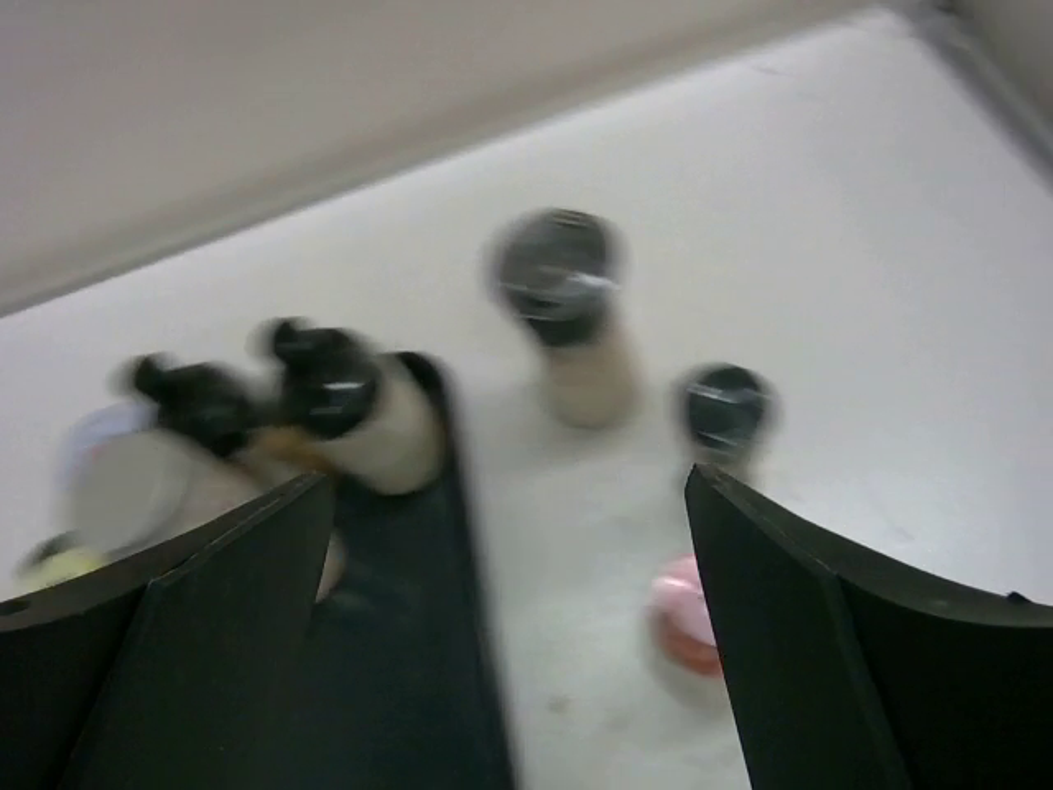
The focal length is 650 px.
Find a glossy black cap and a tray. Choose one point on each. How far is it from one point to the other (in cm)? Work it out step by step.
Glossy black cap: pixel (553, 267), depth: about 31.1 cm
Tray: pixel (397, 700), depth: about 36.2 cm
Gap across the image: about 24.8 cm
Depth gap = 36.2 - 31.1 = 5.1 cm
Total distance = sqrt(gap across the image^2 + depth gap^2) = sqrt(24.8^2 + 5.1^2) = 25.3 cm
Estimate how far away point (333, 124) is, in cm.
52.9
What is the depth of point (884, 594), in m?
0.07
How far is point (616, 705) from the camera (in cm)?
33.6
